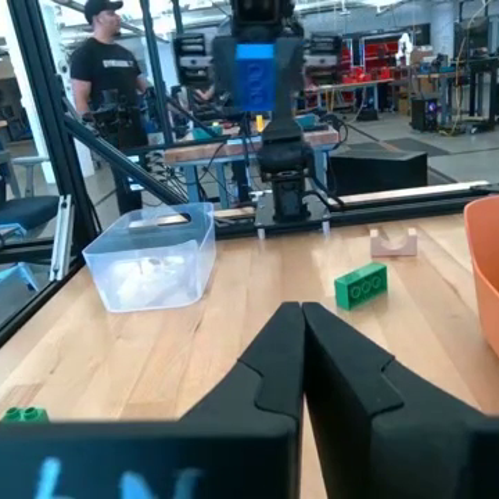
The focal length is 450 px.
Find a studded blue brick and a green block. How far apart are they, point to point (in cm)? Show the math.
Studded blue brick: at (257, 71), depth ≈ 46.1 cm
Green block: at (362, 284), depth ≈ 48.7 cm
Difference across the image ≈ 25.1 cm
Depth difference = 48.7 - 46.1 = 2.6 cm
Distance = √(difference across the image² + depth difference²) = √(25.1² + 2.6²) = 25.2 cm
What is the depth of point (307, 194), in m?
0.790
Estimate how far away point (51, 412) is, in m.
0.378
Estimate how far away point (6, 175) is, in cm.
281.4
